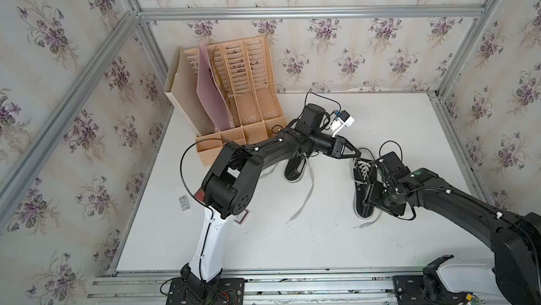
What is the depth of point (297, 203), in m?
0.924
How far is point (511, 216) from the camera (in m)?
0.466
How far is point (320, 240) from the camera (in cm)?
84.4
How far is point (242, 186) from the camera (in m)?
0.553
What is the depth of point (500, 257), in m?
0.438
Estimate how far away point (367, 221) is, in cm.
87.2
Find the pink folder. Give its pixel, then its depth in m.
(212, 98), 0.962 m
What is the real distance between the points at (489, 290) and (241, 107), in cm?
99.3
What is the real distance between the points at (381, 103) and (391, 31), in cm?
32.7
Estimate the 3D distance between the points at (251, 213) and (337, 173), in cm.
32.0
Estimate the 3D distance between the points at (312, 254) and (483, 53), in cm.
91.5
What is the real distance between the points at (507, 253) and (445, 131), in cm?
77.5
